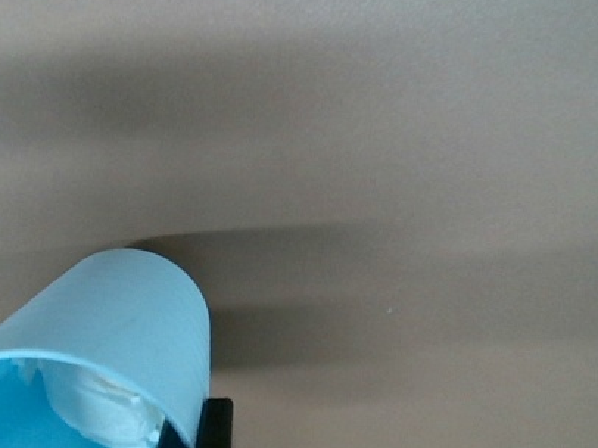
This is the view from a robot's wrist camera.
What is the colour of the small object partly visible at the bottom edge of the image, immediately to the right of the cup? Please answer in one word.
Black

Need depth of point x=363, y=62 from the camera. Answer in m. Round it.
0.18 m

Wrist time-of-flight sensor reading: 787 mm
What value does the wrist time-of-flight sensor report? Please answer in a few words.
787 mm

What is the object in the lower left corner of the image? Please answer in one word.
Cup

the depth at point x=109, y=442? Answer in m. Round it.
0.18 m

Point x=47, y=168 and the cup at pixel x=81, y=357: which one is nearer to the camera?
the cup at pixel x=81, y=357

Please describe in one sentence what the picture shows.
A light blue cup with crumpled white material inside lies at the lower left of a plain greyish-brown surface, with a small part of a black object beside it and soft shadows stretching to the right.

